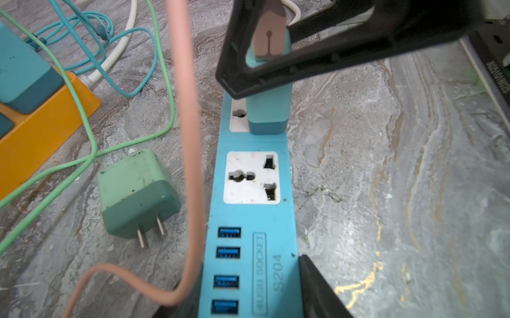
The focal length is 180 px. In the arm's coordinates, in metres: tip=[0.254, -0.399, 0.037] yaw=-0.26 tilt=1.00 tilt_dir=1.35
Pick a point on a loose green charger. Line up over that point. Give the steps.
Loose green charger: pixel (135, 193)
Going straight down, the gripper lands at: (250, 263)
Error right in the picture ≈ -0.071 m
Error up in the picture ≈ 0.036 m
Picture right, in the arm's axes = (cos(yaw), sin(yaw)) = (cos(-0.26), sin(-0.26)) = (0.966, -0.257)
Picture up, in the arm's axes = (-sin(yaw), cos(yaw)) = (0.257, 0.966)
Move = error right · picture right + error up · picture up = -0.071 · (0.966, -0.257) + 0.036 · (0.257, 0.966) = (-0.059, 0.053) m
Goal = tip + move = (0.254, -0.399) + (-0.059, 0.053) = (0.195, -0.346) m
Length of the move = √((-0.059)² + 0.053²) = 0.079 m
Lined up already (within 0.02 m)? 0.079 ≥ 0.02, so no
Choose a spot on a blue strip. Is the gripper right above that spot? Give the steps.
Blue strip: pixel (248, 217)
Going straight down, the gripper lands at: (250, 263)
Error right in the picture ≈ -0.001 m
Error up in the picture ≈ 0.020 m
Picture right, in the arm's axes = (cos(yaw), sin(yaw)) = (cos(-0.26), sin(-0.26)) = (0.966, -0.257)
Picture up, in the arm's axes = (-sin(yaw), cos(yaw)) = (0.257, 0.966)
Move = error right · picture right + error up · picture up = -0.001 · (0.966, -0.257) + 0.020 · (0.257, 0.966) = (0.004, 0.020) m
Goal = tip + move = (0.254, -0.399) + (0.004, 0.020) = (0.258, -0.379) m
Length of the move = √(0.004² + 0.020²) = 0.02040 m
Lined up (within 0.02 m)? 0.02040 ≥ 0.02, so no
